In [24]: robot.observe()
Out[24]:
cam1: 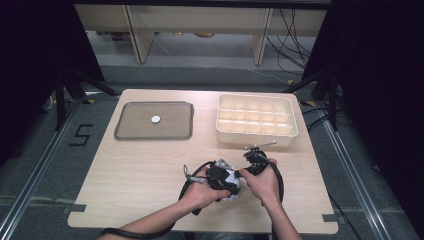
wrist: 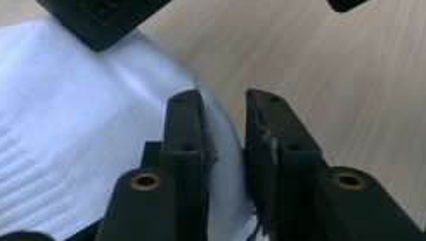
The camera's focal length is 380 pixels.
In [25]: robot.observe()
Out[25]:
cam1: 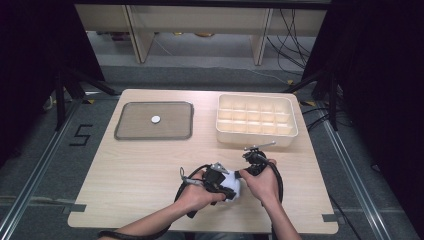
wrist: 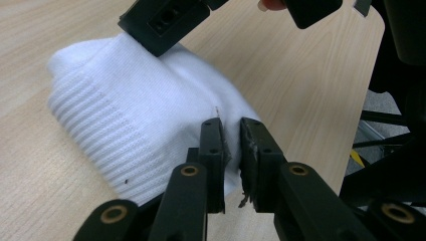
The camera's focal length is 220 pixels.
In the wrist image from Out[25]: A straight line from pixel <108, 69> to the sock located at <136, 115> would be 0.9 inches long.
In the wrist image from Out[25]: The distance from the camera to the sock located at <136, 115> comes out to 3.7 inches.
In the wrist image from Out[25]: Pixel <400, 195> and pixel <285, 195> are 12.3 inches apart.
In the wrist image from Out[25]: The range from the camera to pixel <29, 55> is 4.7 inches.
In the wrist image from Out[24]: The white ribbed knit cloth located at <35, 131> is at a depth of 3.9 inches.
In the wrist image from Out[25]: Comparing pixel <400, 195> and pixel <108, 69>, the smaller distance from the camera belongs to pixel <108, 69>.
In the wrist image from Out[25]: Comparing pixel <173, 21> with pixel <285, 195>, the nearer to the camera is pixel <285, 195>.
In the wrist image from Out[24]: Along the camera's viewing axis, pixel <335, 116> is 7.4 inches out.
